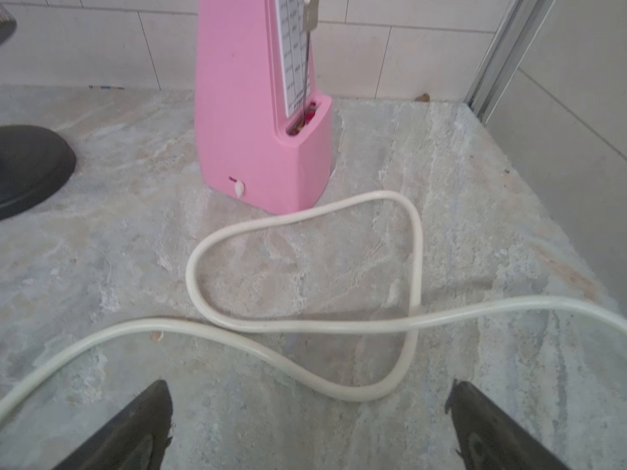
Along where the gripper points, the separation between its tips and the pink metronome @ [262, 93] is 14.7 cm.
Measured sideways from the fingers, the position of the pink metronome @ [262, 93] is 3.3 cm left.
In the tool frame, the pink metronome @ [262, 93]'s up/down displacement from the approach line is 7.9 cm up.
